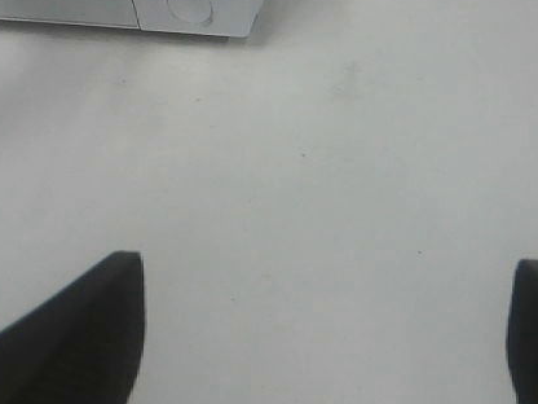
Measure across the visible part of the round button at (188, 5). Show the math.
Real size ≈ 3.4 cm
Edges: (168, 5), (211, 5)
Size in pixels = 211 - 168 = 43 px
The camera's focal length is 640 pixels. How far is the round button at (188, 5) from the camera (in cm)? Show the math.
Distance = focal length * real size / size in pixels = 640 * 3.4 / 43 = 50.6 cm
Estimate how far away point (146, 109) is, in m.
0.492
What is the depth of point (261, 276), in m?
0.394
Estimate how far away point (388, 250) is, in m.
0.406
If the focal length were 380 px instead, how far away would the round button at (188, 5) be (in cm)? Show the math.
Distance = focal length * real size / size in pixels = 380 * 3.4 / 43 = 30.0 cm
